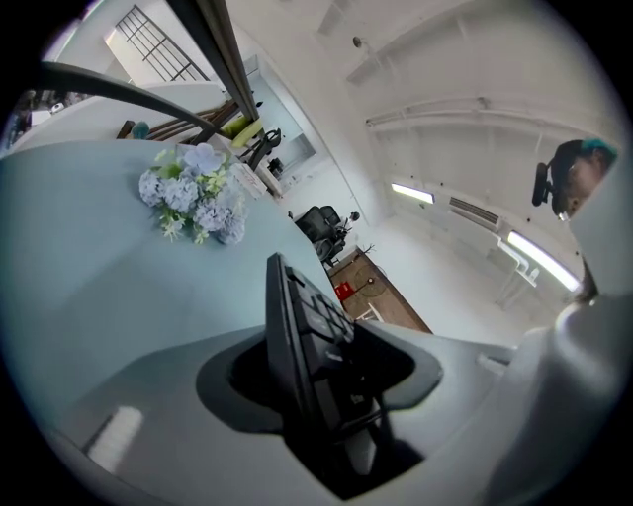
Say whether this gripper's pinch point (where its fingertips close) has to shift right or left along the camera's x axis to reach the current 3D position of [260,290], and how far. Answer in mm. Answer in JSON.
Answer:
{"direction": "left", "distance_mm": 106}

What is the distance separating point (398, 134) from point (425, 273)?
3293 millimetres

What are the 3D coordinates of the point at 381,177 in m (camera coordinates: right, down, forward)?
(1.847, -2.223, 3.952)

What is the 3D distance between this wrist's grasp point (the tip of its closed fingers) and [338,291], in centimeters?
405.9

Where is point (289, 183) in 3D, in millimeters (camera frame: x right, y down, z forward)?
(-899, -2108, 4258)

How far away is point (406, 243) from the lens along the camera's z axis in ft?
12.608

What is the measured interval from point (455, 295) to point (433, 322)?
0.758 m

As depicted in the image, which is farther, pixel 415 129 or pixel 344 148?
pixel 344 148

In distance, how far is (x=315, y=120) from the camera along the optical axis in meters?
2.855

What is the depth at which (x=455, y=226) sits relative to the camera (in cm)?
259.3

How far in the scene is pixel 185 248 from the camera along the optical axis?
0.148 metres

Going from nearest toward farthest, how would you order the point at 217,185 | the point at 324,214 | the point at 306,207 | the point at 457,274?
the point at 217,185 → the point at 324,214 → the point at 457,274 → the point at 306,207

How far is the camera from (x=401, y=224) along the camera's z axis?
14.022 feet

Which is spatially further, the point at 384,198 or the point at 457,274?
the point at 384,198

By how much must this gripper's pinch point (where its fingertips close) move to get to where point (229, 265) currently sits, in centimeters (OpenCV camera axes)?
(-14.3, -3.3, 9.6)

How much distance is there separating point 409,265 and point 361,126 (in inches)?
150.66

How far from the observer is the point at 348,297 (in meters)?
3.858

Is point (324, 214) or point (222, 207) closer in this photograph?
point (222, 207)

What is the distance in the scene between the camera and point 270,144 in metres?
1.178

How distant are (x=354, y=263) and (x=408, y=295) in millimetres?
1806

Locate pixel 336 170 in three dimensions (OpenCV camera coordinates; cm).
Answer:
(48.5, -221.8, 371.7)

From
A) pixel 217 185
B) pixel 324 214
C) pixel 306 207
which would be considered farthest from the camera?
pixel 306 207

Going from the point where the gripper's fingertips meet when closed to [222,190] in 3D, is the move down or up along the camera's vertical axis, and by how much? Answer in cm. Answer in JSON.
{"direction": "up", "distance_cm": 12.8}

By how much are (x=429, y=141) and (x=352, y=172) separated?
6.752 feet

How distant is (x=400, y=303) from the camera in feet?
10.084

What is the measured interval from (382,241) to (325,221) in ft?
9.926

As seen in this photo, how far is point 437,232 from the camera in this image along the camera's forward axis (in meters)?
3.250
